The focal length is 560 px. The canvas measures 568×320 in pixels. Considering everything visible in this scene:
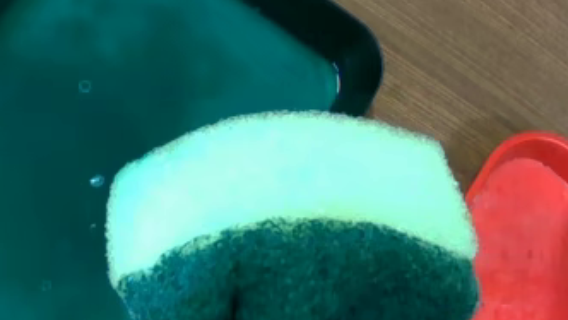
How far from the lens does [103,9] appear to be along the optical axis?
0.284 m

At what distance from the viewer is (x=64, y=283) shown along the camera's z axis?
0.853ft

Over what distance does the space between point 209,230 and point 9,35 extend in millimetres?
243

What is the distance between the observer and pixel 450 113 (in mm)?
343

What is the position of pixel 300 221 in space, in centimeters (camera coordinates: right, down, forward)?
(0.2, 0.8, 7.2)

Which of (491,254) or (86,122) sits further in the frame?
(491,254)

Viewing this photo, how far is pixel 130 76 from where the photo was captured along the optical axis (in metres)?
0.284

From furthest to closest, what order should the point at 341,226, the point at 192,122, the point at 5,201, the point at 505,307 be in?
the point at 505,307 > the point at 192,122 > the point at 5,201 > the point at 341,226

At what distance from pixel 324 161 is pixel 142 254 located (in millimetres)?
28

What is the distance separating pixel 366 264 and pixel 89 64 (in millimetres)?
237

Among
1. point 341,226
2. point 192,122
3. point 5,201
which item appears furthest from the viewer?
point 192,122

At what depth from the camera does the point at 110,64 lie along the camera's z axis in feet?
0.923

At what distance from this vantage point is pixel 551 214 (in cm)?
35.0

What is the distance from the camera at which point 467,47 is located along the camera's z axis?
0.354 metres

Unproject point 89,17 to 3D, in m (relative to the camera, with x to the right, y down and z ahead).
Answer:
(-0.099, -0.072, 0.282)

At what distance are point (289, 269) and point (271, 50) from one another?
244 millimetres

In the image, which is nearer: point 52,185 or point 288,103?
point 52,185

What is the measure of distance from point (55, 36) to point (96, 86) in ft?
0.104

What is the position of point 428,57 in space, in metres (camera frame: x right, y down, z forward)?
(0.088, -0.063, 0.344)

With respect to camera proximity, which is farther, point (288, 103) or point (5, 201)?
point (288, 103)

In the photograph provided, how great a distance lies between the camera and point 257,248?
73 mm

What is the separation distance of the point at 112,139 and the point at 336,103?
0.123 metres

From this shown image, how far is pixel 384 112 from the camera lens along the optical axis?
32.9cm
